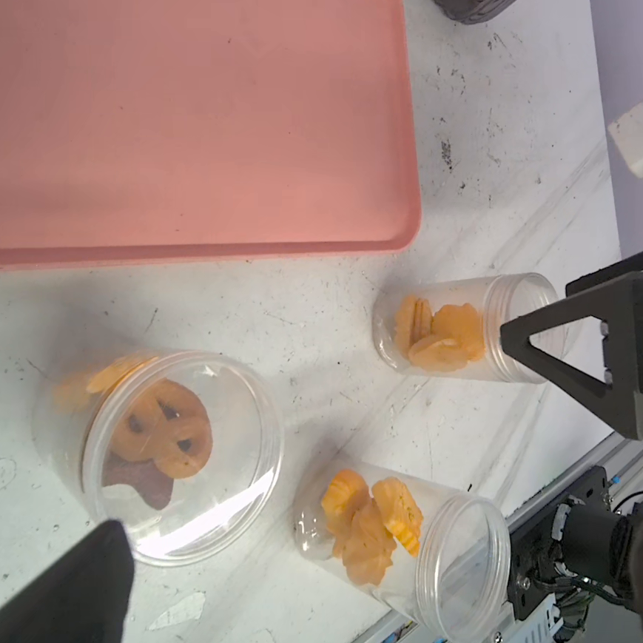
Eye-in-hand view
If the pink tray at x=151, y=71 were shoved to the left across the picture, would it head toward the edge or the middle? the edge
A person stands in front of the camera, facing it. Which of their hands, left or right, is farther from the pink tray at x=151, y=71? left
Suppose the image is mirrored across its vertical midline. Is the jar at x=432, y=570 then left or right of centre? left
